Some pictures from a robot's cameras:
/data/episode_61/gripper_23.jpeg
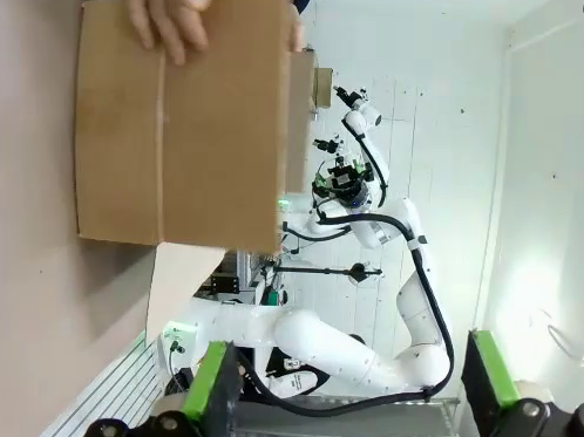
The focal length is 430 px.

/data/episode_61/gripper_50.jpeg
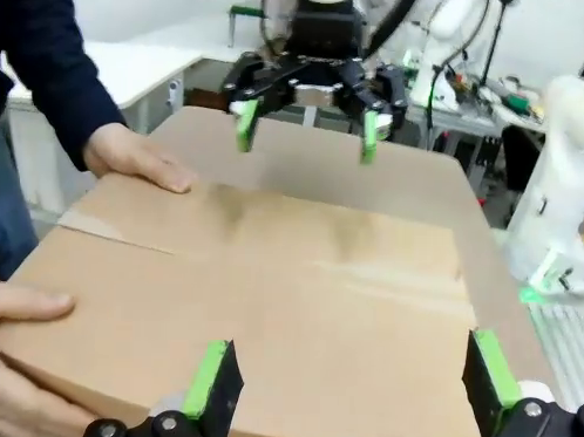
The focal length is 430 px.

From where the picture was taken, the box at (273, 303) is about 292 mm away.
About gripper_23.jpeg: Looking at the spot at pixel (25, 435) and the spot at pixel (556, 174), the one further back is the spot at pixel (556, 174).
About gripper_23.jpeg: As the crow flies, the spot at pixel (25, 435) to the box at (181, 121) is 338 mm.
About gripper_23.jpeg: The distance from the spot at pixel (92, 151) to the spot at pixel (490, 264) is 3786 mm.
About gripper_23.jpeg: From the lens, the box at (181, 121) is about 379 mm away.
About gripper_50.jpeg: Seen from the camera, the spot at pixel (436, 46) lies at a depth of 1566 mm.
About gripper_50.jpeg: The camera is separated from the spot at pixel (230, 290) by 296 mm.
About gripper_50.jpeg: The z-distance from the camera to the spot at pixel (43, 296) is 244 mm.
